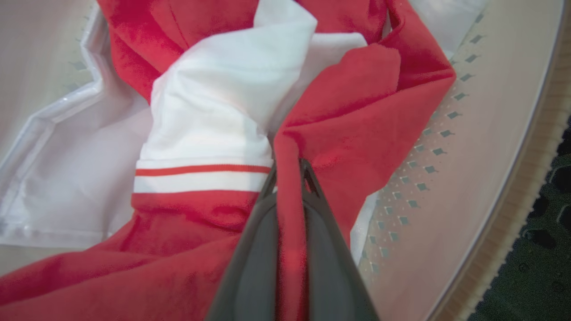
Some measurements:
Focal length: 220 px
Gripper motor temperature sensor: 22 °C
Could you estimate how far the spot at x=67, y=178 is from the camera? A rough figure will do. 11 cm
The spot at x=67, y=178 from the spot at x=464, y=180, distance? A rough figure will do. 23 cm
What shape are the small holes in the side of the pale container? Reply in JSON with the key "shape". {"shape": "diamond"}
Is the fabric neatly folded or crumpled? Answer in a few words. It is crumpled.
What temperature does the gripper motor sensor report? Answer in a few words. 22 °C
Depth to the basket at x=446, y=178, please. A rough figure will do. 14 cm
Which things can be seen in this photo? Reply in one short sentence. A gripper, red and white fabric, and a pale perforated basket are in view.
